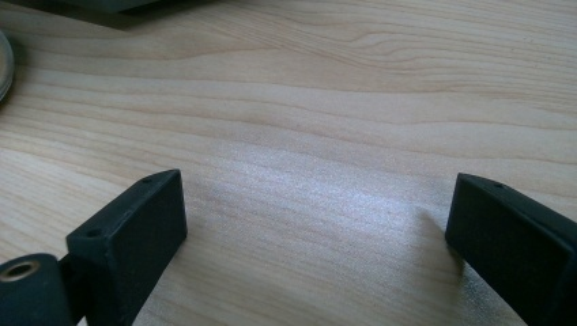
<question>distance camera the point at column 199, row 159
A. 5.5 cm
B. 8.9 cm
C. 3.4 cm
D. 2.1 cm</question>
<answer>B. 8.9 cm</answer>
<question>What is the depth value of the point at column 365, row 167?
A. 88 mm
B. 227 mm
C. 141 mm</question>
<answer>A. 88 mm</answer>
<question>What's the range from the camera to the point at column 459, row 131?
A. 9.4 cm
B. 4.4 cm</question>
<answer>A. 9.4 cm</answer>
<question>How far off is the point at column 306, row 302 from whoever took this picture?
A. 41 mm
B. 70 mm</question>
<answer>B. 70 mm</answer>
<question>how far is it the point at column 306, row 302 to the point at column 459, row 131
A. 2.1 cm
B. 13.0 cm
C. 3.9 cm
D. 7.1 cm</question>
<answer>D. 7.1 cm</answer>
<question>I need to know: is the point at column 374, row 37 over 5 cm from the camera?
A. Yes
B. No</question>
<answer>A. Yes</answer>
